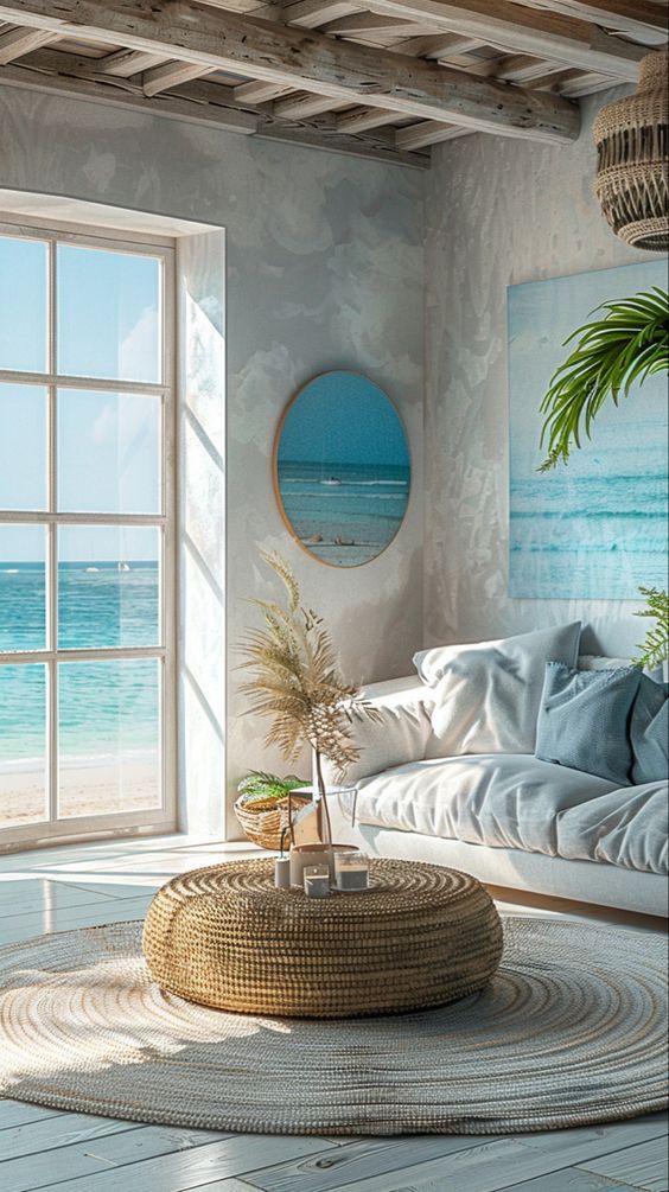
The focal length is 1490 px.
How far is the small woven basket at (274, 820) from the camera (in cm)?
453.9
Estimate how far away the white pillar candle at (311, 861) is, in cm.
292.4
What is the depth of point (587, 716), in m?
3.95
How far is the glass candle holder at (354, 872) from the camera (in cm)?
292.4
